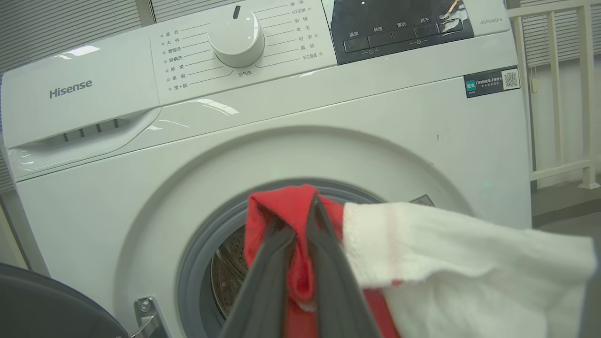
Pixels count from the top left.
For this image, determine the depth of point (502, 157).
24.1 cm
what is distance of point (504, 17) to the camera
21.7 cm
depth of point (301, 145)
25.7 cm
